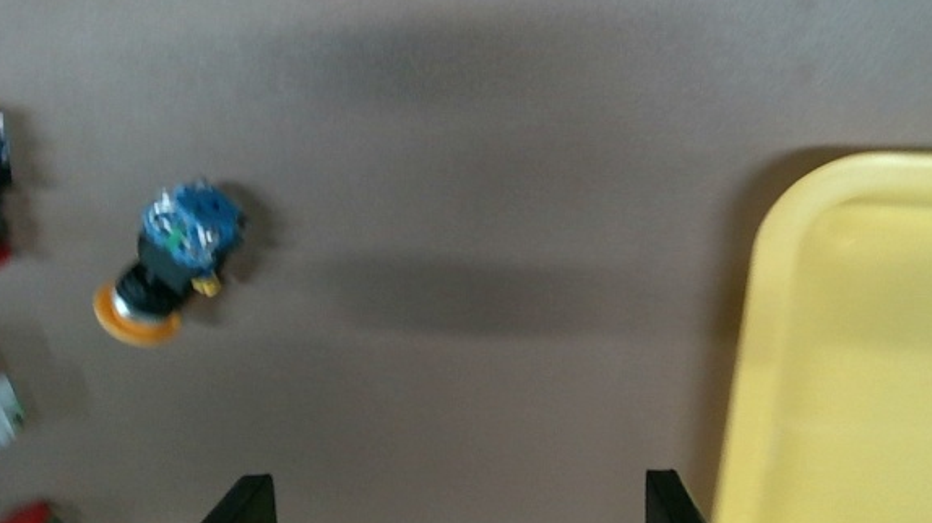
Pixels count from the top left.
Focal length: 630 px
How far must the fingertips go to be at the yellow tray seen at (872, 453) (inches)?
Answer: about 7.8 inches
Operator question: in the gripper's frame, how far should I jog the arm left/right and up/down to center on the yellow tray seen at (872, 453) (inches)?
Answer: 6.7 inches right and 1.5 inches down
